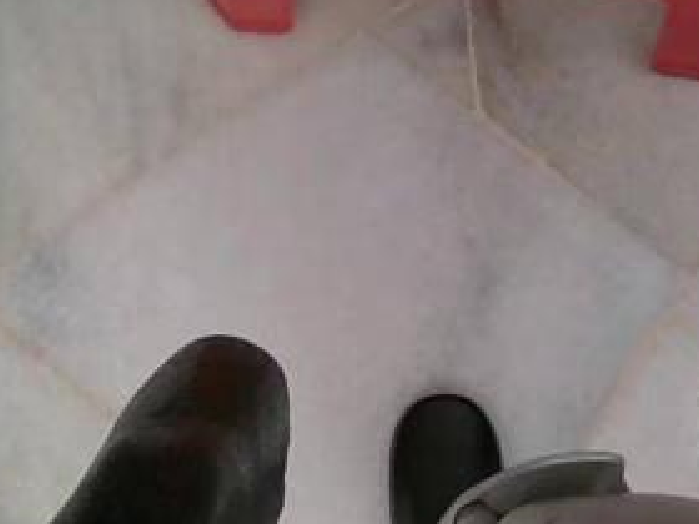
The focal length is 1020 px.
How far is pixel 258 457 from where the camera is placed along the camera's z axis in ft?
0.284

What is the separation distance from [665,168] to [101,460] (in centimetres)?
61.6

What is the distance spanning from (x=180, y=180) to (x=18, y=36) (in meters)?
0.140

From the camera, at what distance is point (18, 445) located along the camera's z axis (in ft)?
2.109

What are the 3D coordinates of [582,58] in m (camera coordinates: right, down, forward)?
(0.150, -0.130, 0.657)

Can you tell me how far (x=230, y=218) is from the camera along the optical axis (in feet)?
2.139

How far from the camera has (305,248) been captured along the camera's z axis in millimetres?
648

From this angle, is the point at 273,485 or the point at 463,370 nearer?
the point at 273,485

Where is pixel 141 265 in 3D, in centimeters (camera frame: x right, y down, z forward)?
(-13.1, 0.4, 65.1)

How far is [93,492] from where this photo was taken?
72mm

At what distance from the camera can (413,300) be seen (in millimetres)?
643

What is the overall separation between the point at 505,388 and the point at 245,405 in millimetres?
560

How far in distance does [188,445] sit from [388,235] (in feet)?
1.877

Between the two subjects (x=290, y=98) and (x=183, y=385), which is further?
(x=290, y=98)

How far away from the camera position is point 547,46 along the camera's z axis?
0.658 meters

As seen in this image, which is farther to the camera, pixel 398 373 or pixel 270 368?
pixel 398 373

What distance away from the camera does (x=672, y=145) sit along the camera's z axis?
25.56 inches
